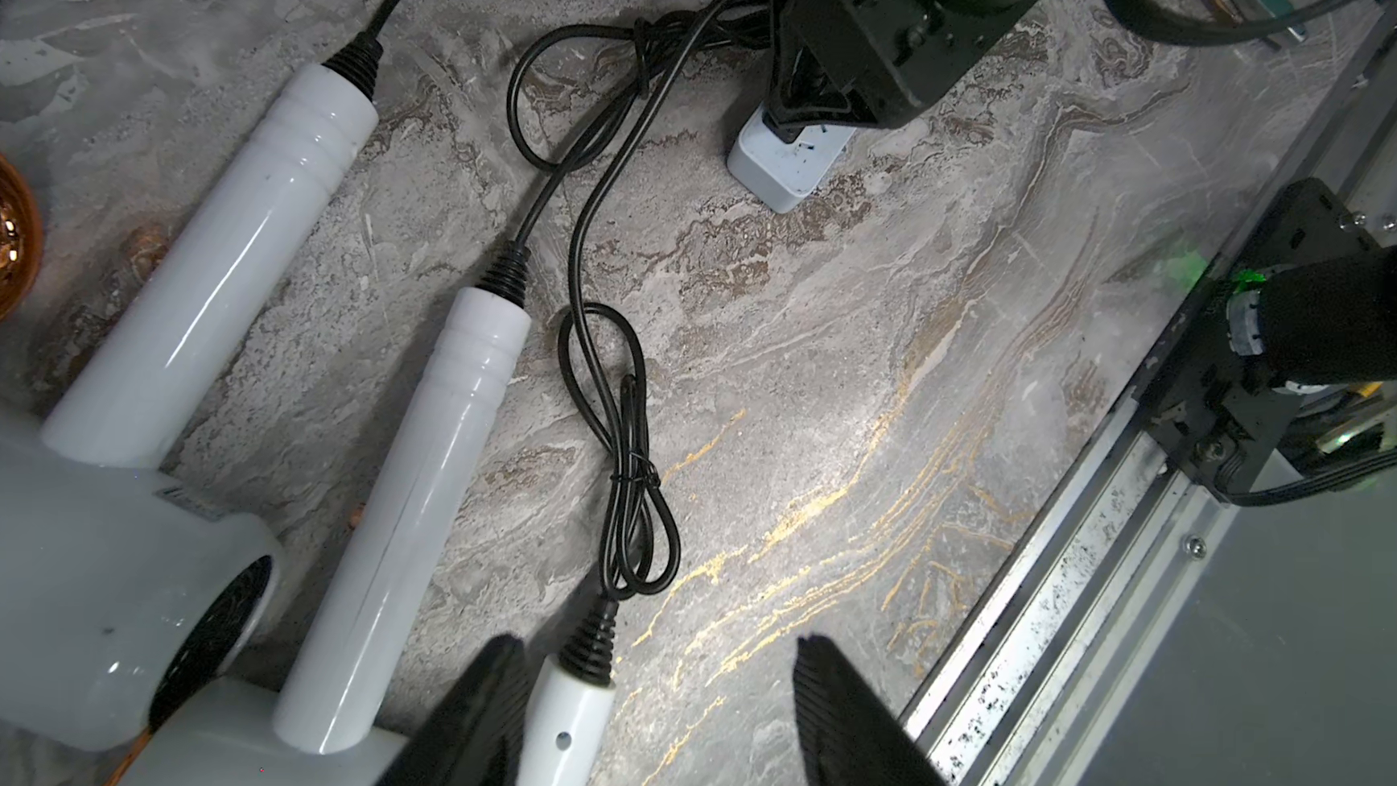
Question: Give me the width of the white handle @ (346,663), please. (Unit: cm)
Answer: 3.2 centimeters

